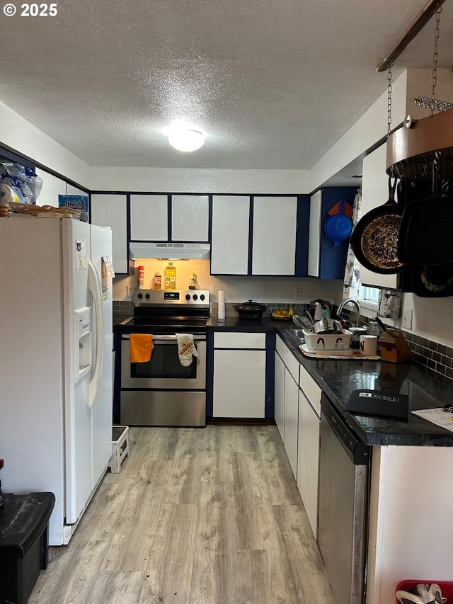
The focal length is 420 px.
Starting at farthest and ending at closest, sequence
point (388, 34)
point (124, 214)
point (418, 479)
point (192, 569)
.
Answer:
point (124, 214) → point (192, 569) → point (388, 34) → point (418, 479)

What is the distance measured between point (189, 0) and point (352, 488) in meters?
1.81

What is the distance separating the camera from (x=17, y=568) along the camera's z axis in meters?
1.69

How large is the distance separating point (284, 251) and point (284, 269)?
0.59 feet

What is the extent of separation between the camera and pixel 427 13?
1.52 metres

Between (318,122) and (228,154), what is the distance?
1009 millimetres

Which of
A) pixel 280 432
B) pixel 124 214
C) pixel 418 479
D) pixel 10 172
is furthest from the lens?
pixel 124 214

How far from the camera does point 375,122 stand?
7.73ft

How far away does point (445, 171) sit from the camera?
1633 mm

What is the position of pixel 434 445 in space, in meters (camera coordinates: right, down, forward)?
(0.69, 0.48, 1.40)

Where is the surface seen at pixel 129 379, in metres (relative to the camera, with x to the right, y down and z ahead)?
(-0.87, 0.69, 3.78)

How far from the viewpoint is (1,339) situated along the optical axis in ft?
6.79

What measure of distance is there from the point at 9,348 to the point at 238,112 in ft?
6.09

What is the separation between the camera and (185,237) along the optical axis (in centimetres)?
412

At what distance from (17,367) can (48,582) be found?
99cm

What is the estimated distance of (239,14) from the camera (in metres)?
1.56

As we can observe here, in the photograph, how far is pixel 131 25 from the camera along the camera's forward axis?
1649 mm

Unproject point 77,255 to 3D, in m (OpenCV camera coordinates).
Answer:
(-0.76, -0.24, 2.15)

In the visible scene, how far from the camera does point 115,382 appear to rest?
377 cm

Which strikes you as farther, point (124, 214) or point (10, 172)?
point (124, 214)

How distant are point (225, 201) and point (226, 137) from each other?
3.39 feet

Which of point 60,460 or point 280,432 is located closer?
point 60,460

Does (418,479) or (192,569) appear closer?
(418,479)
